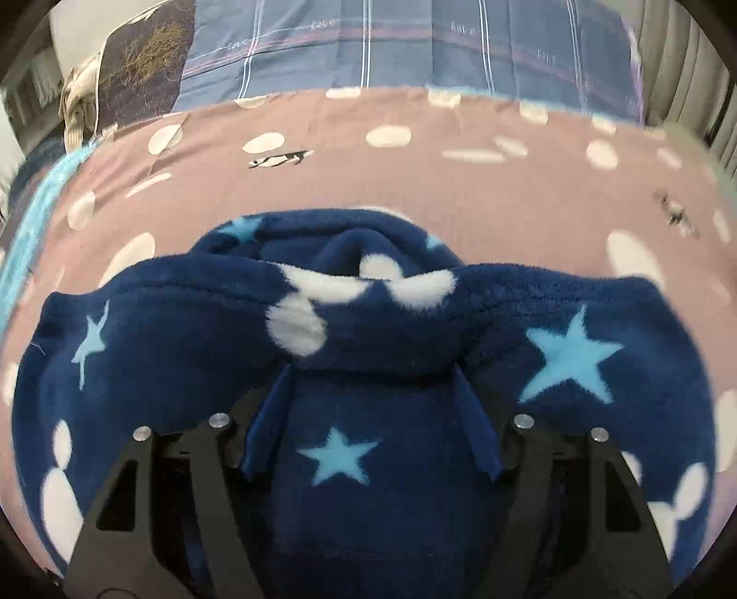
the point at (442, 126) observed depth: 39.6 cm
camera depth of the point at (273, 373): 9.9 cm
the point at (229, 294) camera depth: 9.9 cm
distance from camera to the point at (374, 399): 10.2 cm
more remote of the point at (300, 258) and the point at (390, 291): the point at (300, 258)
the point at (427, 396) camera distance: 10.3 cm
the point at (427, 396) ↔ the point at (273, 373) distance: 5.9 cm
